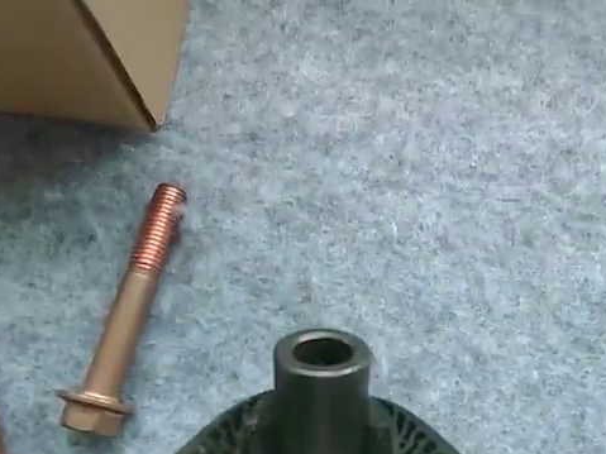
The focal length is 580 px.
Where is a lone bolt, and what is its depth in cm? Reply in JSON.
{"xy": [125, 318], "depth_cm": 16.2}
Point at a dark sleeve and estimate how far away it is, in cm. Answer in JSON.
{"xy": [321, 380], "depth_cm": 10.2}
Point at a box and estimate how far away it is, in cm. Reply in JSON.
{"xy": [87, 51], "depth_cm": 14.2}
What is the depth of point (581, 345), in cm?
17.7
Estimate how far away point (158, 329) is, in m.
0.17
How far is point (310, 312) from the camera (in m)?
0.17
